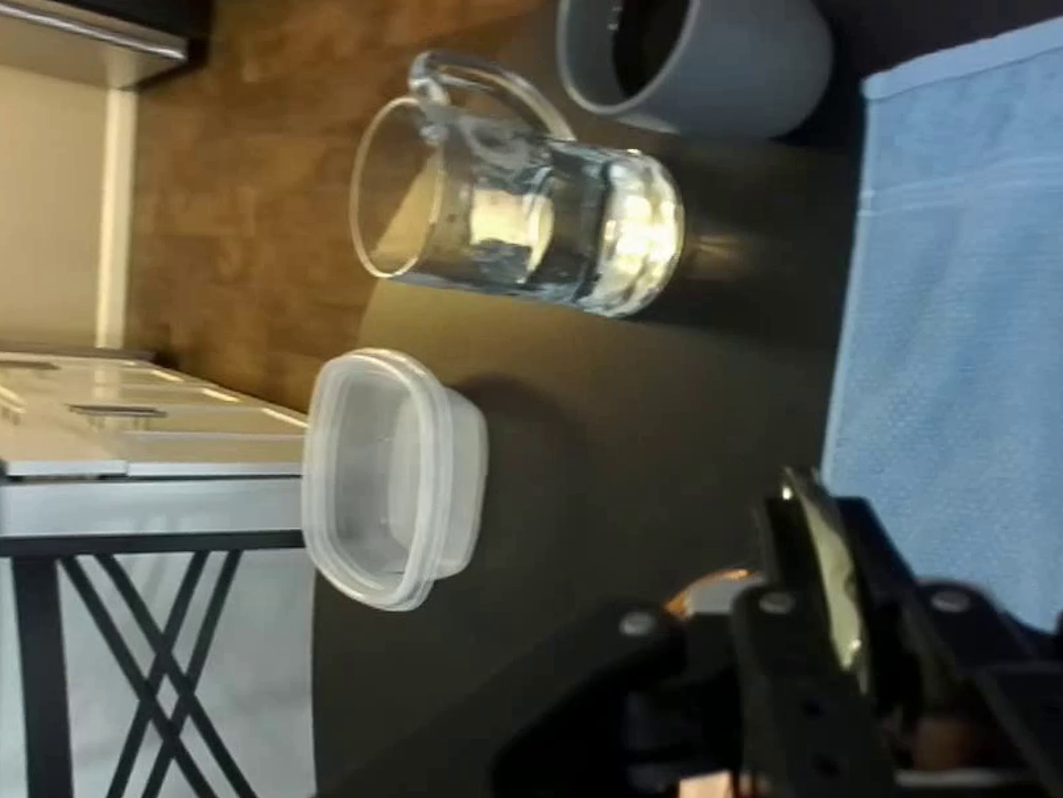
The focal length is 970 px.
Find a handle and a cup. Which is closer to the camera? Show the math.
Handle: pixel (442, 67), depth ~ 56.4 cm
Cup: pixel (500, 209), depth ~ 48.2 cm
Depths: 48.2 < 56.4
Closer to the camera: cup
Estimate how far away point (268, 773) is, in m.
1.617
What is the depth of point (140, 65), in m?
3.417
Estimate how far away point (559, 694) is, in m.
0.107
